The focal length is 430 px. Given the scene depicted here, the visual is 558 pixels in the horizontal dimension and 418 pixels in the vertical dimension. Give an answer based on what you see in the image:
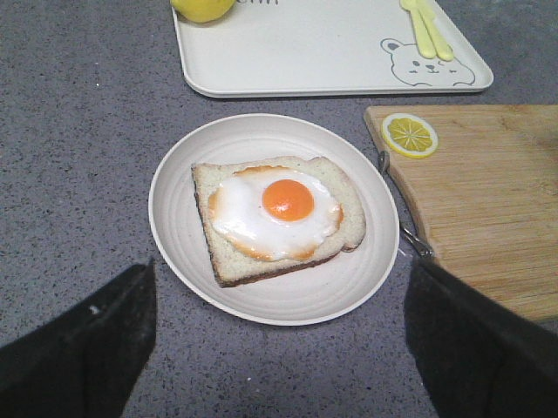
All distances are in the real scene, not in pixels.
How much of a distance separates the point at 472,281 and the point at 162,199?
0.251 meters

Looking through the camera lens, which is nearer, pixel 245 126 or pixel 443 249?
pixel 443 249

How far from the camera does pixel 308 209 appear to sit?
337 millimetres

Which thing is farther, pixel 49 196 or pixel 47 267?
pixel 49 196

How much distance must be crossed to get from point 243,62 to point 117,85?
13.7 cm

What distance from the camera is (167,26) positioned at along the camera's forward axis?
19.29 inches

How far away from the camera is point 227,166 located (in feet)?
1.165

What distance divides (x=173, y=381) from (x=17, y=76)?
31.7cm

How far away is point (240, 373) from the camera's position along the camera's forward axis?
28.0cm

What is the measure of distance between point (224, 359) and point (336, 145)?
20.6 cm

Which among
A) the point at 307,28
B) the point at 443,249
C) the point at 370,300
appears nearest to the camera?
the point at 370,300

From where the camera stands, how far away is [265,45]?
0.501m

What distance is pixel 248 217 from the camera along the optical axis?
322 mm

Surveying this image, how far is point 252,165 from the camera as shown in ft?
1.187

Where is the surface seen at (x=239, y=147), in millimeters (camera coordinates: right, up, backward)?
(-37, 38, -387)

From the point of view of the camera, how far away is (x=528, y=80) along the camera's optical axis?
1.846 feet

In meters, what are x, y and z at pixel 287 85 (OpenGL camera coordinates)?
(0.008, 0.113, -0.466)

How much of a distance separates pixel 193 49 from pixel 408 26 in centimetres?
29.9

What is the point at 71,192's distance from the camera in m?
0.337

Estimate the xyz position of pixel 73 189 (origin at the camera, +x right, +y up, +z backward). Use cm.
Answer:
(-16.3, 0.0, -34.0)

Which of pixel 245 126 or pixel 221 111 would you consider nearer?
pixel 245 126

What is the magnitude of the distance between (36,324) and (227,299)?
122mm

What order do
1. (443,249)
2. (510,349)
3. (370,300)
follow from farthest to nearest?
(443,249) → (370,300) → (510,349)
